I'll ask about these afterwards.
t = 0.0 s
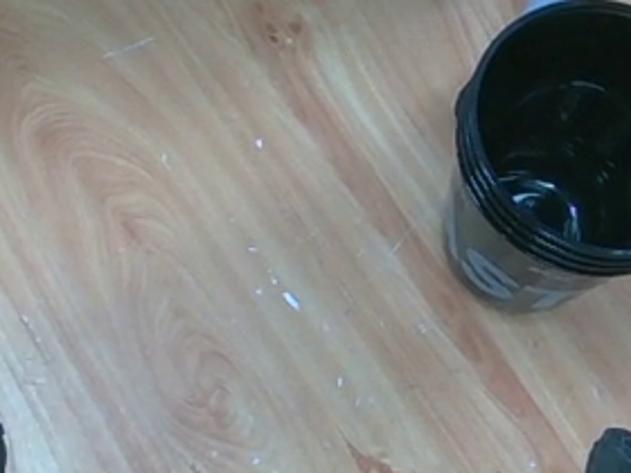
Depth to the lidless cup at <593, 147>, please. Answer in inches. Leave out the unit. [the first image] 14.2
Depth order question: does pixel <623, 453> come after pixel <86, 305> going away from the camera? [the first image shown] No
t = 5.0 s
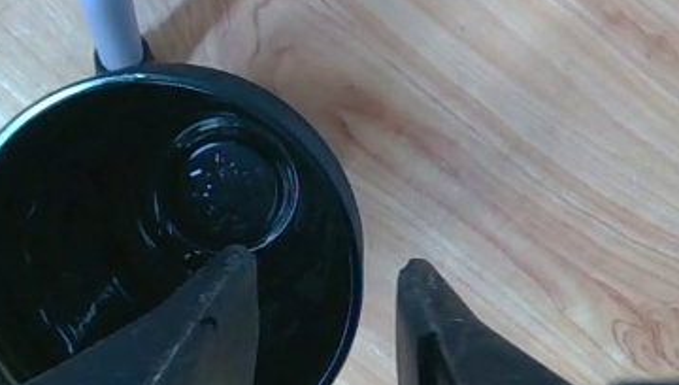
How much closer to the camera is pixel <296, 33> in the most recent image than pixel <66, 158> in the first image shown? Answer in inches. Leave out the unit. 5.2
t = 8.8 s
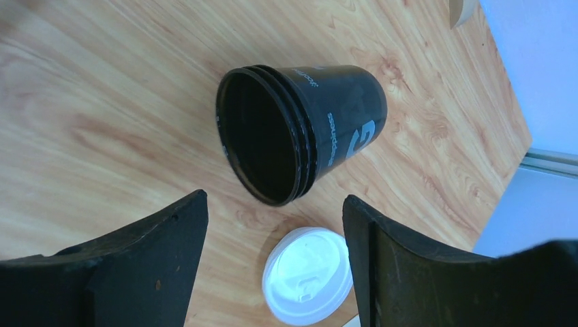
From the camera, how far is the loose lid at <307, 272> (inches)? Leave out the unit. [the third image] 11.1
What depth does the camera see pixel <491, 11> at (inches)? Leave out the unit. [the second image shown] 10.6
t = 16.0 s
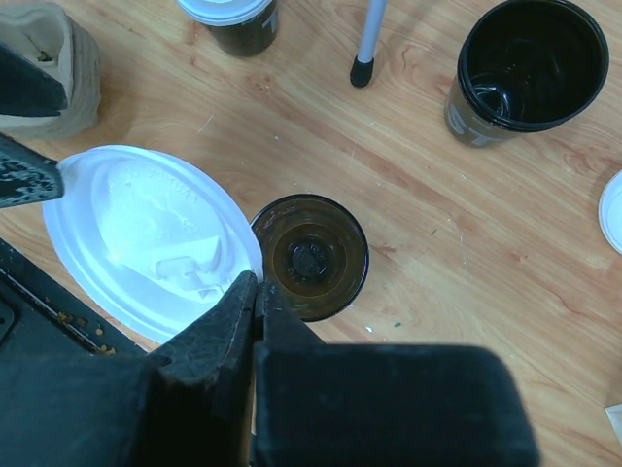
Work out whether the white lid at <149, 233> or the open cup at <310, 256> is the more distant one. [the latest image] open cup
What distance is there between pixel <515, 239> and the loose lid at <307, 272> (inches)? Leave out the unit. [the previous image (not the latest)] 17.2
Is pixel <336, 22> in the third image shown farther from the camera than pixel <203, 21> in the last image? No
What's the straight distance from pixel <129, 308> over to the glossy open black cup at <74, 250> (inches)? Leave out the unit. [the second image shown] 1.1
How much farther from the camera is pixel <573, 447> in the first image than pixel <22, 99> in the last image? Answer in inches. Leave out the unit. 8.4
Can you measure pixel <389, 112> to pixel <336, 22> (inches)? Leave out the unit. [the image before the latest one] 4.4
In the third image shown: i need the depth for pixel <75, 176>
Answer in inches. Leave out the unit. 7.0
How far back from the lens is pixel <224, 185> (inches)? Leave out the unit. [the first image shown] 16.0
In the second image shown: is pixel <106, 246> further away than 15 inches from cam No
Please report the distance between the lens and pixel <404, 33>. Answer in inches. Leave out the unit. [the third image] 11.5
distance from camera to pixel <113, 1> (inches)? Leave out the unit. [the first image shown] 17.1
